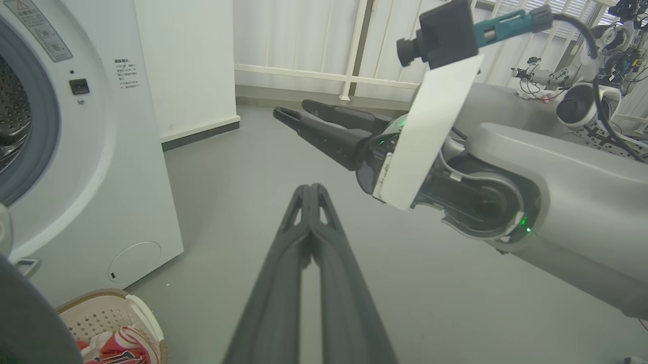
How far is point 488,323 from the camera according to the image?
2.132 ft

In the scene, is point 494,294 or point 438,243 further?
point 438,243

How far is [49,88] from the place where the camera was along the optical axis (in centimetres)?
33.7

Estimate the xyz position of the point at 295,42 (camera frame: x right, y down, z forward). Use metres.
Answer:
(-0.190, -0.943, 1.757)

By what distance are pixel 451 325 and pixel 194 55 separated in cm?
132.7

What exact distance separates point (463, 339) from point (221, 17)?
1445mm

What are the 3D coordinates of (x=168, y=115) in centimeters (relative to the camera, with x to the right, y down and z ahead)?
(-65.8, -25.7, 105.6)

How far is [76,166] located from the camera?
39.9 cm

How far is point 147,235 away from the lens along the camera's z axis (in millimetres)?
554

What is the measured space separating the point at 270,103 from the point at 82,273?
144.9cm

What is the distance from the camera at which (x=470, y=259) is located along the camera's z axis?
0.834 m

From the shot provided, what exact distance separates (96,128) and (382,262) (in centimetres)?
75.6

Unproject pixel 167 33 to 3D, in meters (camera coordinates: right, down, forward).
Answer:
(-0.588, -0.541, 0.925)

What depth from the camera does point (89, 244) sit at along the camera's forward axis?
45.7cm

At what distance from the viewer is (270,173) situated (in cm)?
106.7

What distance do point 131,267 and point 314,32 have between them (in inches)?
68.09

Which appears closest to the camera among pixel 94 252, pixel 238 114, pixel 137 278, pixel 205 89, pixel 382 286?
pixel 94 252

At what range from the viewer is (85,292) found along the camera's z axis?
1.585 feet

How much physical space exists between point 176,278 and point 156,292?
0.049 meters

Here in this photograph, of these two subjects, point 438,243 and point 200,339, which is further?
point 438,243

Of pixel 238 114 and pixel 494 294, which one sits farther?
pixel 238 114

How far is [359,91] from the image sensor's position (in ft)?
6.567

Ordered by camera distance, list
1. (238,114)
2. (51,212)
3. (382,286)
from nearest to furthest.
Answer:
(51,212), (382,286), (238,114)
